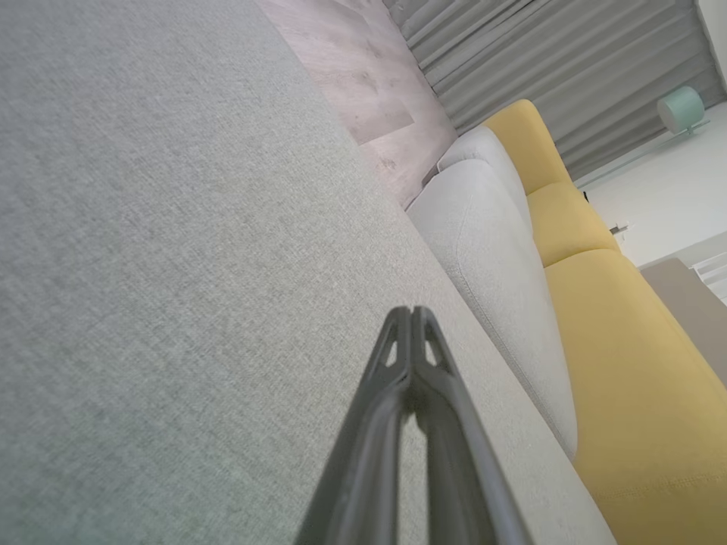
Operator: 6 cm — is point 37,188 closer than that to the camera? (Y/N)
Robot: N
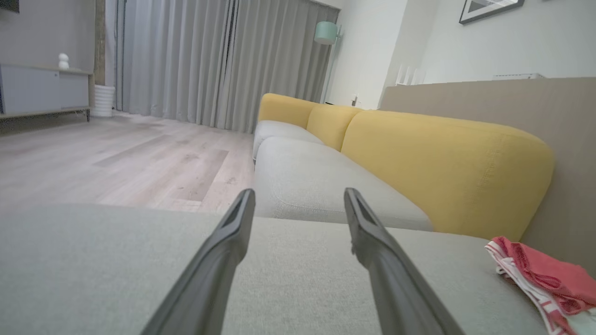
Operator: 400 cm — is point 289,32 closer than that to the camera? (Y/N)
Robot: Y
